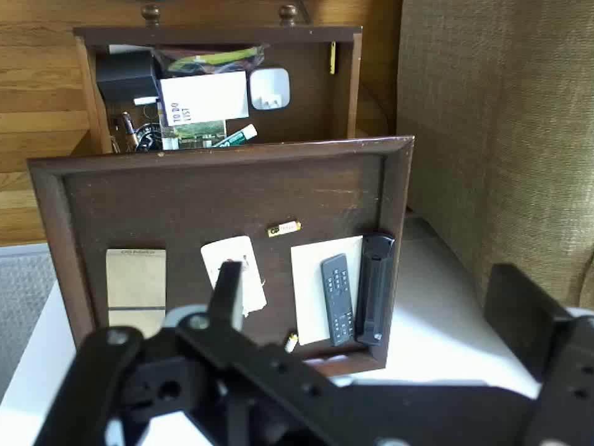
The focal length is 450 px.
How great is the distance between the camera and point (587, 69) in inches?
25.86

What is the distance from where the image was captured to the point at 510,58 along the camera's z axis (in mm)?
760

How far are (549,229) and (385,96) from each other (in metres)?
0.660

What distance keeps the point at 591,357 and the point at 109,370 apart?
101 millimetres

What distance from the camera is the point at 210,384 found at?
112 millimetres

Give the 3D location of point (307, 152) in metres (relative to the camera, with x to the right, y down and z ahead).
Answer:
(0.014, -0.095, 0.610)

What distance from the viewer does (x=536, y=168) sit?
748 mm

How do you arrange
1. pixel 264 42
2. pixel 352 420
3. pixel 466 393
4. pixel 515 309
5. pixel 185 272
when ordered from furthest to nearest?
pixel 185 272 → pixel 264 42 → pixel 515 309 → pixel 466 393 → pixel 352 420

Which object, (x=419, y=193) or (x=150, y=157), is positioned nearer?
(x=150, y=157)

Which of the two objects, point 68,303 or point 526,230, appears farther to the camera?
point 526,230

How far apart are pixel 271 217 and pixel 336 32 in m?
0.270

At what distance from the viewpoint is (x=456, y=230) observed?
3.311ft

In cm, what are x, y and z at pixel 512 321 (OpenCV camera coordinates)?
(6.8, 3.1, 14.6)

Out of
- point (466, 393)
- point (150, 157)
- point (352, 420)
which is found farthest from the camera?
point (150, 157)

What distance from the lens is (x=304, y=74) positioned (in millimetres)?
701

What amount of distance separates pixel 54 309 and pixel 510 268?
878mm

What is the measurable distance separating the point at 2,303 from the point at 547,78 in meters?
1.518

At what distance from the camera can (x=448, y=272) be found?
1.122m

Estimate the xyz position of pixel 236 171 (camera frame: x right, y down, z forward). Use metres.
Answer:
(-0.084, -0.070, 0.619)

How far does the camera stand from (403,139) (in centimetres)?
64.3

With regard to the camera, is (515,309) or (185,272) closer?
(515,309)

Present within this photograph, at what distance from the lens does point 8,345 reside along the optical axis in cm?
142.2

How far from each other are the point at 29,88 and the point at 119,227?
2.722 ft
